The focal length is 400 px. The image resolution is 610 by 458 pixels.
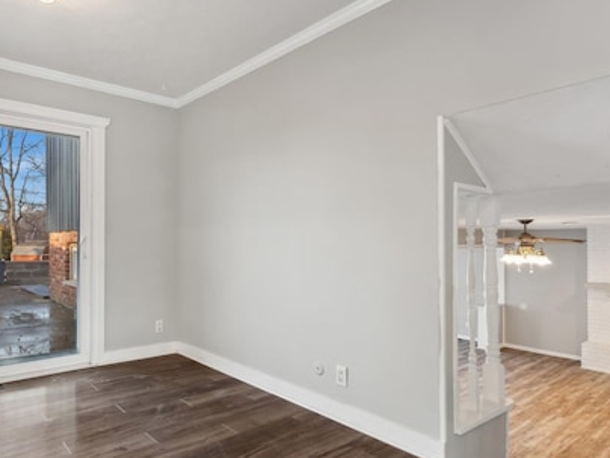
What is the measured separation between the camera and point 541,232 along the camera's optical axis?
8.04 meters

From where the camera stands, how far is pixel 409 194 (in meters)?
2.36

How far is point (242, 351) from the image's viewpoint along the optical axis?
3.30 m

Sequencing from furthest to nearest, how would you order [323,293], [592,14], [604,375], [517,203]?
[604,375]
[517,203]
[323,293]
[592,14]

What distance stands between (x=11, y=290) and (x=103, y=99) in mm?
1889

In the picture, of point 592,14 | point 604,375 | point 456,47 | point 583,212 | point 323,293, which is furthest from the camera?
point 604,375

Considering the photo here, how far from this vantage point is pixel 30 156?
3168 millimetres

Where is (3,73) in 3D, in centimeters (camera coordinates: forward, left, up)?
(292, 243, 126)

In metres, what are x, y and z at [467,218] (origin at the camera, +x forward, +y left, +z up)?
(2.69, -0.96, 0.06)

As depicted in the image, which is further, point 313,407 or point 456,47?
point 313,407

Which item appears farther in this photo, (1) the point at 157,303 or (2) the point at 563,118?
(1) the point at 157,303

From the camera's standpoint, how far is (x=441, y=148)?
89.0 inches

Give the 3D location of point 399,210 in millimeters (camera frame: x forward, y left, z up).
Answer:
(2393, -500, 97)

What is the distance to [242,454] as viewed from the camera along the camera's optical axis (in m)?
2.13

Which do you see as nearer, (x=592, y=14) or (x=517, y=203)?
(x=592, y=14)

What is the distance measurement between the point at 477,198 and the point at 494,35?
37.3 inches

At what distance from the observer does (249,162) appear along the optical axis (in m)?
3.28

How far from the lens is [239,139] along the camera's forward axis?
11.1ft

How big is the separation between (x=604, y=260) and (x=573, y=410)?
9.73ft

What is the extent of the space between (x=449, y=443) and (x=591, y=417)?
394 cm

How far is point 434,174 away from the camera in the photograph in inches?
89.6

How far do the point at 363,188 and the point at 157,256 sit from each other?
2.29 meters

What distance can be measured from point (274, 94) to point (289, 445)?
2.40 meters
